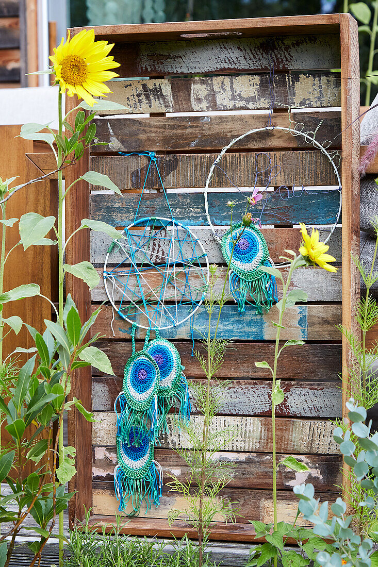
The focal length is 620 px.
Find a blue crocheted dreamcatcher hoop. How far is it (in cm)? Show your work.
Position in the image: (253, 237)
Edge pixels: (240, 310), (289, 111)
Apparent size = sqrt((289 - 240)^2 + (310 - 111)^2) = 205 px
Real size: about 46.8 cm
Depth = focal length * real size / apparent size = 620 * 46.8 / 205 = 141.5 cm
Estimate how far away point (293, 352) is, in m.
1.407
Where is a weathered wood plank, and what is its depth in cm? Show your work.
Position in the image: (216, 208)
Edge pixels: (91, 206), (338, 208)
Apparent size = sqrt((338 - 91)^2 + (208 - 206)^2) = 247 px
Real size: about 57.4 cm
Depth = focal length * real size / apparent size = 620 * 57.4 / 247 = 144.1 cm
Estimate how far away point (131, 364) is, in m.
1.420
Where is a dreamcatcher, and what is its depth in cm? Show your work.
Position in the image: (157, 305)
Edge pixels: (134, 512), (154, 154)
Apparent size = sqrt((154 - 134)^2 + (512 - 154)^2) = 359 px
Real size: about 83.3 cm
Depth = focal length * real size / apparent size = 620 * 83.3 / 359 = 143.9 cm
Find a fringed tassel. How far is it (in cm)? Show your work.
Position in the image: (138, 488)
Edge pixels: (116, 496), (162, 480)
Apparent size = sqrt((162 - 116)^2 + (496 - 480)^2) = 49 px
Real size: about 11.1 cm
Depth = focal length * real size / apparent size = 620 * 11.1 / 49 = 140.4 cm
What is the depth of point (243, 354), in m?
1.419
